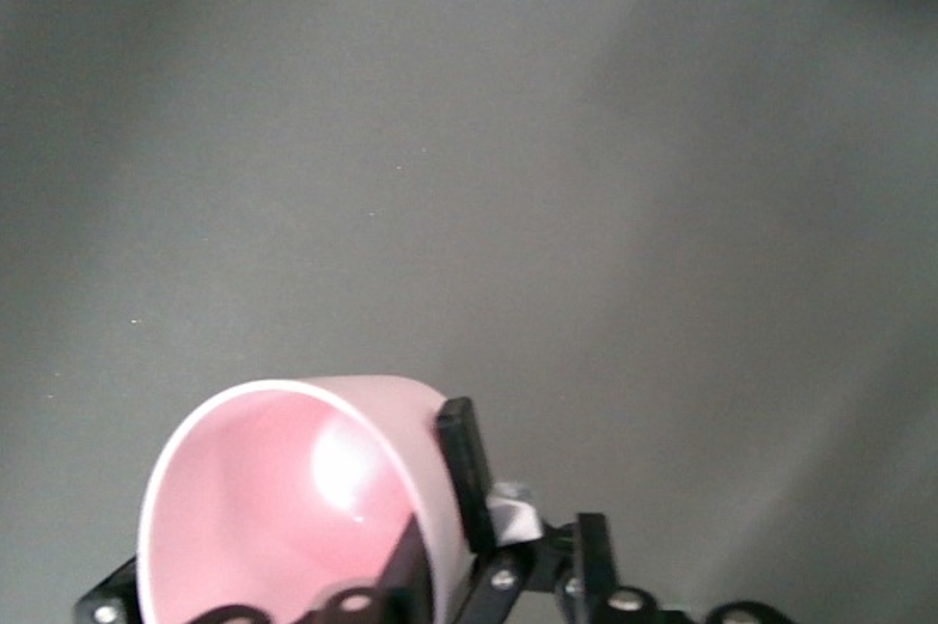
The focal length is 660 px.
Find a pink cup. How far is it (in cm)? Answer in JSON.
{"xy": [287, 488], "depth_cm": 19.6}
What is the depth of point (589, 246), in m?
0.53
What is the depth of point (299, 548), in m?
0.20
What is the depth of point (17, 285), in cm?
50.0
